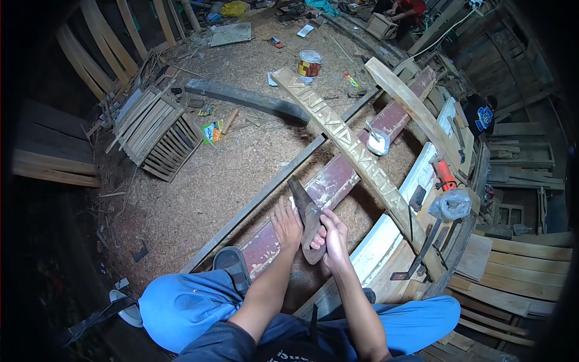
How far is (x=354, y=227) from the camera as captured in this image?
1039 mm

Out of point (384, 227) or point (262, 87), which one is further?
point (262, 87)

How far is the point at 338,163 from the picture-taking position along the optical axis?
650 mm

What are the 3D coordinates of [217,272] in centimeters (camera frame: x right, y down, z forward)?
(-19.1, 20.8, 38.6)

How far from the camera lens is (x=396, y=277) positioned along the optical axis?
2.059ft

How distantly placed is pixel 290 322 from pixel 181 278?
1.099 feet

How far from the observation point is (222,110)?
47.76 inches

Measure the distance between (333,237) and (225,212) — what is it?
920 mm

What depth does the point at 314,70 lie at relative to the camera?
1.272 metres

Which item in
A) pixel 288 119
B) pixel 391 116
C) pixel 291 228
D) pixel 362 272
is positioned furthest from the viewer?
pixel 288 119

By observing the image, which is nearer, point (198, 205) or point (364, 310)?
point (364, 310)

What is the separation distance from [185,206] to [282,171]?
84.6 centimetres

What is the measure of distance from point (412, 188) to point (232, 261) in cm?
75.8

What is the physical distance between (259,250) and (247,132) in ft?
2.944

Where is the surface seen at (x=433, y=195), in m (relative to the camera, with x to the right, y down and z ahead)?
(0.659, 0.044, 0.718)

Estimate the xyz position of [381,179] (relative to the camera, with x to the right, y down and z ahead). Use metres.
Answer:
(0.312, -0.023, 0.638)

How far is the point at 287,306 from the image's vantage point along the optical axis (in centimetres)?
94.1

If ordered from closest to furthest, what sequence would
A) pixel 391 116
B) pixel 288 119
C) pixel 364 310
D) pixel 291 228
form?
pixel 364 310
pixel 291 228
pixel 391 116
pixel 288 119

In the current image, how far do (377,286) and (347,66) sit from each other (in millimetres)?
1802

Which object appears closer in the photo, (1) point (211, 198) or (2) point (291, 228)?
(2) point (291, 228)

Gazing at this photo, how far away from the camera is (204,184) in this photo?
114.2 cm

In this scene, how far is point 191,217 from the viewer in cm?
108.0

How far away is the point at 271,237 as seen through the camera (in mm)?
586
